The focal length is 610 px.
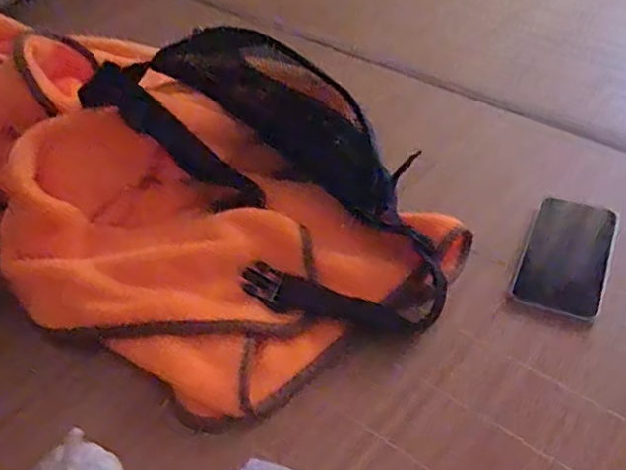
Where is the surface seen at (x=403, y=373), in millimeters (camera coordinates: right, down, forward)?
(68, 106, 453)

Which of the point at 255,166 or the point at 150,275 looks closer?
the point at 150,275

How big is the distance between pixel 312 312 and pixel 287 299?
0.023 metres

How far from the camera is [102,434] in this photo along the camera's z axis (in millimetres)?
430

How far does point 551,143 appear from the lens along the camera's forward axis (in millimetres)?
646

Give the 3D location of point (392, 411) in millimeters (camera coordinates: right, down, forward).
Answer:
(58, 128, 431)

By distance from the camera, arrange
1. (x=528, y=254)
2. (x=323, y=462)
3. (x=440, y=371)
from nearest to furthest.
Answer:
1. (x=323, y=462)
2. (x=440, y=371)
3. (x=528, y=254)

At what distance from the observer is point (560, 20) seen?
91.6 centimetres

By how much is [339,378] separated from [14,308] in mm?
274

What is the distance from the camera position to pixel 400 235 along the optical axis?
0.537m

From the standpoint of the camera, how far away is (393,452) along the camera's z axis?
1.345 ft

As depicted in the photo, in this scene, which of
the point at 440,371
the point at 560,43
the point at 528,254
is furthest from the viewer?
the point at 560,43

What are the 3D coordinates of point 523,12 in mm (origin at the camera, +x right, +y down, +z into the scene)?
(314, -327, 941)

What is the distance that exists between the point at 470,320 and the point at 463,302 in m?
0.020

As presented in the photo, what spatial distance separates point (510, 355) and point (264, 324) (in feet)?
0.636

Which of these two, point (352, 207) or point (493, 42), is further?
point (493, 42)

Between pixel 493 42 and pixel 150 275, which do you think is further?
pixel 493 42

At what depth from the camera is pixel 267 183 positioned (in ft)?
1.915

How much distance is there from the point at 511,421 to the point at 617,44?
645mm

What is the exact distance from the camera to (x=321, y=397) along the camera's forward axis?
44.0cm

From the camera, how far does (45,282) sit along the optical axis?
500mm

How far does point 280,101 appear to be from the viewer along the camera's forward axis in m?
0.615

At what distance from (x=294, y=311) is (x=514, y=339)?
0.176 meters
